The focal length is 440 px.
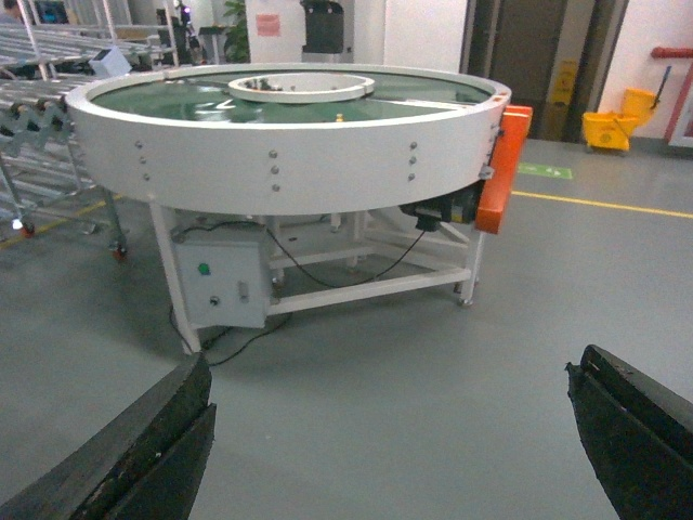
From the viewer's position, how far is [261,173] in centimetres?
114.0

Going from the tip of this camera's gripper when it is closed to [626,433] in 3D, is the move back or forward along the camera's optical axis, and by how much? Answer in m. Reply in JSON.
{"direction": "back", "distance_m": 0.020}

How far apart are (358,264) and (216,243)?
0.922 metres

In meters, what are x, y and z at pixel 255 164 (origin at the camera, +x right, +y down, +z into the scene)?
(-0.259, -0.273, 1.129)

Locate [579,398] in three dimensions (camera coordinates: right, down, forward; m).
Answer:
(0.062, 0.035, 0.120)

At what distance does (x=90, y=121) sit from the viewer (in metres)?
1.247

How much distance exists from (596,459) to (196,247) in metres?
1.335

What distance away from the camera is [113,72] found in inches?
90.68

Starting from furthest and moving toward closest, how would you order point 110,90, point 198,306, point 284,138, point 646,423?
point 110,90 > point 198,306 > point 284,138 > point 646,423

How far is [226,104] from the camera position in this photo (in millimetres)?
1578

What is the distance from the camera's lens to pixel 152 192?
123.2 centimetres

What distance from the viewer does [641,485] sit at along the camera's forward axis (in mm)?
78

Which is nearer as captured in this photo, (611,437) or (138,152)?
(611,437)

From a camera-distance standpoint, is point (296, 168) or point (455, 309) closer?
point (296, 168)

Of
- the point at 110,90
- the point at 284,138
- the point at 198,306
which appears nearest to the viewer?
the point at 284,138

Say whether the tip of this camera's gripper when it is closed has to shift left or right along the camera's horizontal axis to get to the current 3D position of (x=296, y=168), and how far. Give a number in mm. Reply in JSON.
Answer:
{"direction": "left", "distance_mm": 163}

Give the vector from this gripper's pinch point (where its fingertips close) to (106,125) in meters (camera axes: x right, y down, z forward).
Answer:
(-0.694, -0.423, 1.104)

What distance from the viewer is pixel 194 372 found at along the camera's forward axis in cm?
8.9

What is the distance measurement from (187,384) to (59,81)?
2558 mm

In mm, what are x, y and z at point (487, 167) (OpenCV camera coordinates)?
(446, -349, 1486)

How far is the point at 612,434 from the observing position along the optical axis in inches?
3.35

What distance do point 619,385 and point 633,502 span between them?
0.023 meters

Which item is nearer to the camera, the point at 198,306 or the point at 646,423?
the point at 646,423

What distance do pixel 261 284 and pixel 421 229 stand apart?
2.109 feet

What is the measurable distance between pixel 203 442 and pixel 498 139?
1.562m

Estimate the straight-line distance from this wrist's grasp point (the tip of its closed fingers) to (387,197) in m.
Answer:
1.164

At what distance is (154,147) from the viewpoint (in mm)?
1160
